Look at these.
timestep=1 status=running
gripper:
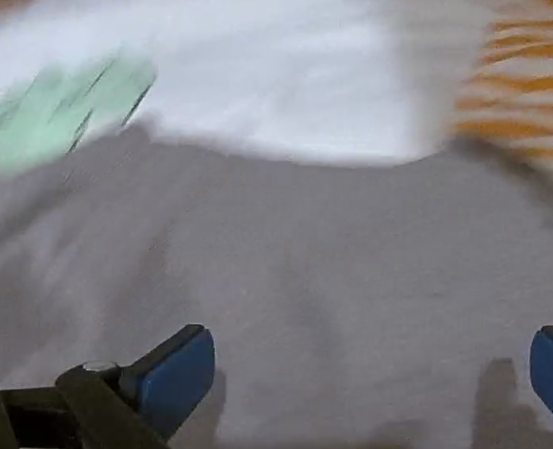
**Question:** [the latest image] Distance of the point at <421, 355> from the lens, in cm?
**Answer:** 21.6 cm

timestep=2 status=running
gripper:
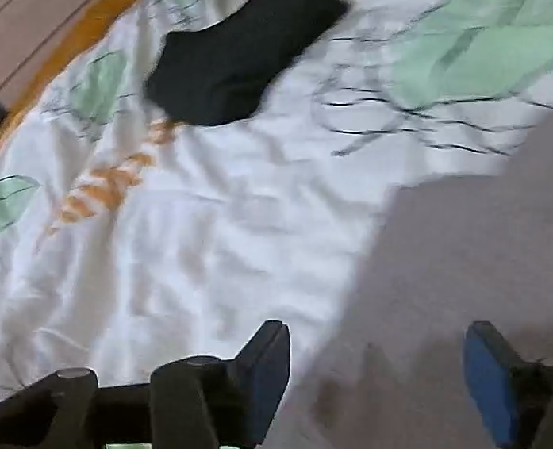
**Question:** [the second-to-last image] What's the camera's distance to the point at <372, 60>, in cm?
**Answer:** 46.5 cm

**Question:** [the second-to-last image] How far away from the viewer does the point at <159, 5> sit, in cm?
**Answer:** 67.9 cm

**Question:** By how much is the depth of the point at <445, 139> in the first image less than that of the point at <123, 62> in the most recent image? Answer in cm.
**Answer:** 54.6 cm

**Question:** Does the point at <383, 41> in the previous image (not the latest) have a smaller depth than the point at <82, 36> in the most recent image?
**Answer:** yep

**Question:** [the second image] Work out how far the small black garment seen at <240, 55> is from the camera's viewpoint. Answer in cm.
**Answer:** 69.0 cm

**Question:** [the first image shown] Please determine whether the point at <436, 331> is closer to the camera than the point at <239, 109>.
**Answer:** yep

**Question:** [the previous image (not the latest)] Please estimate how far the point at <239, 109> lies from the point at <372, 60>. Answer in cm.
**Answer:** 11.8 cm

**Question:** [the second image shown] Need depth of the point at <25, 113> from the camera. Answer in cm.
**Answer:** 95.4 cm

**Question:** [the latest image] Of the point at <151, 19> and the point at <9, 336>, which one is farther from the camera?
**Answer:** the point at <151, 19>

